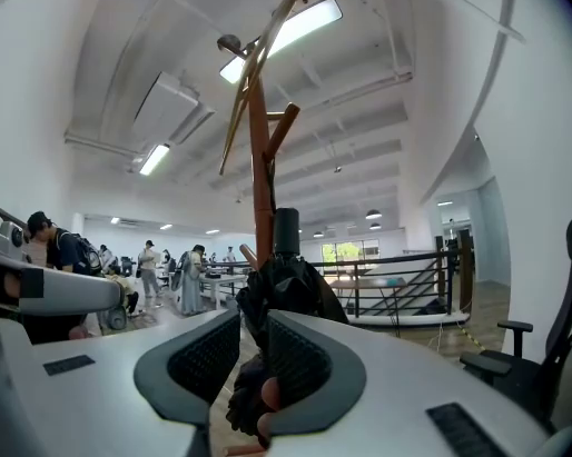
**Question:** Which of these two is further from the camera: point 266,208, the umbrella near 285,274?
**Answer:** Point 266,208

**Question:** At what distance from the camera does point 384,138 appear?
**Answer:** ~323 centimetres

**Question:** Range to point 348,116?
**Answer:** ~276 centimetres

**Question:** Is point 171,81 further back in the scene than point 315,192? Write 1 for yes and 0 for no.
**Answer:** 0

**Question:** When you look at this photo, can you tell me which of the two, point 179,247 or point 266,229, is positioned farther away from the camera that took it?
**Answer:** Point 179,247

